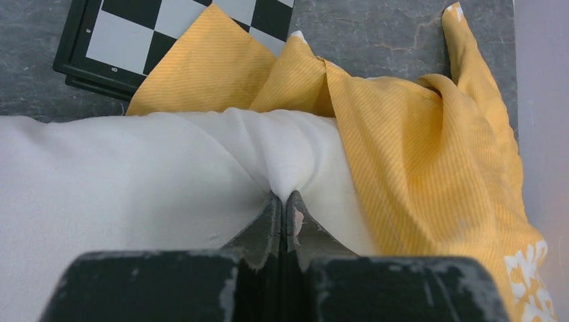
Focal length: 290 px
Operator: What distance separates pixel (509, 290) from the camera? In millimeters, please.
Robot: It's roughly 165 mm from the lens.
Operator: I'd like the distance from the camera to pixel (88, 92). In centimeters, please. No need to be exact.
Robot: I'd say 23 cm.
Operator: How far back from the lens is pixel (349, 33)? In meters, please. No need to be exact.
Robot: It's roughly 0.35 m from the lens.
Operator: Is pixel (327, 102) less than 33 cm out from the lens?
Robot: yes
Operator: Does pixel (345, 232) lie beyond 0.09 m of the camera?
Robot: yes
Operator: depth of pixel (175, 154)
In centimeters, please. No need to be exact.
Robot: 15 cm, roughly.
